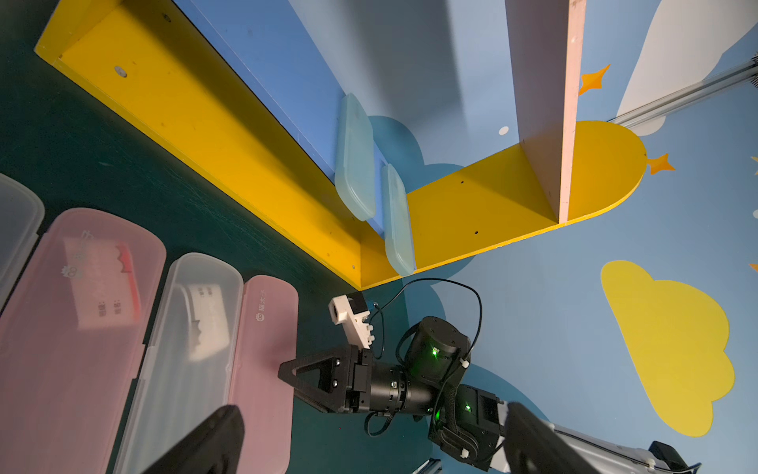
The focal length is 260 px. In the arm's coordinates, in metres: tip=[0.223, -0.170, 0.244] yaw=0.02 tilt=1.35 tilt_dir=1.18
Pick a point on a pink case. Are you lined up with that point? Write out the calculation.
Pink case: pixel (75, 318)
Where the gripper would land if lowered straight down: (95, 439)
Gap right in the image ~ -0.047 m
Gap up in the image ~ 0.067 m
Image right, in the arm's axes = (cos(yaw), sin(yaw)) = (cos(0.02), sin(0.02)) = (1.000, 0.020)
Image up, in the arm's axes = (-sin(yaw), cos(yaw)) = (-0.020, 1.000)
Move = gap right * image right + gap up * image up = -0.047 * (1.000, 0.020) + 0.067 * (-0.020, 1.000) = (-0.048, 0.066) m
New position = tip + move = (0.223, -0.170) + (-0.048, 0.066) = (0.175, -0.104) m
Distance to move = sqrt((-0.048)**2 + 0.066**2) = 0.082 m
Lined up (within 0.02 m)? 0.082 >= 0.02, so no
